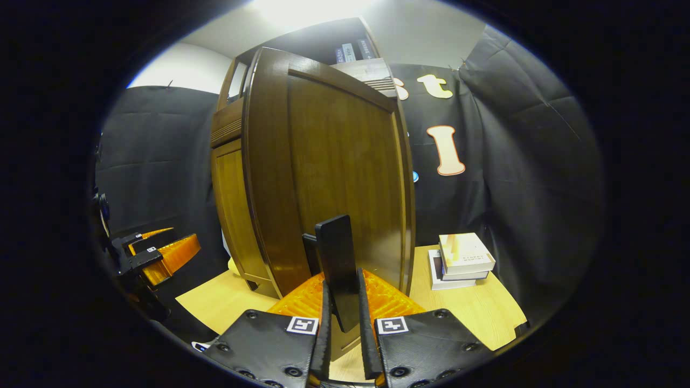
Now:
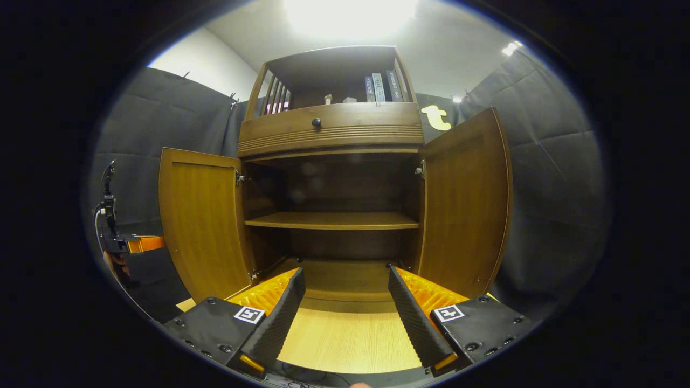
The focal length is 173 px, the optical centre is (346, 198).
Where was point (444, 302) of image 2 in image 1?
on the gripper
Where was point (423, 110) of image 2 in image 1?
[420, 79]
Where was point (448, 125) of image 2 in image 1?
[449, 92]
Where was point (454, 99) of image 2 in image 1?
[452, 68]
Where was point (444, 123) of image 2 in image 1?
[445, 90]
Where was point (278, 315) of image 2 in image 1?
on the gripper
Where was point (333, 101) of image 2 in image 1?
hidden
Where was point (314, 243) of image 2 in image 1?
hidden
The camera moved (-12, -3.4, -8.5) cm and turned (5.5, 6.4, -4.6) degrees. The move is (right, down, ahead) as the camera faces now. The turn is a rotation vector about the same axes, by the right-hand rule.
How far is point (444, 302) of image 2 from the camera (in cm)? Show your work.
Match in image 1: it moves with the camera, so can't triangulate
Depth ≈ 7.5 cm
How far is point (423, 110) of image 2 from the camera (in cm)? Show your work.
Match in image 1: (420, 79)
Lens distortion: too large to triangulate
Depth ≈ 107.5 cm
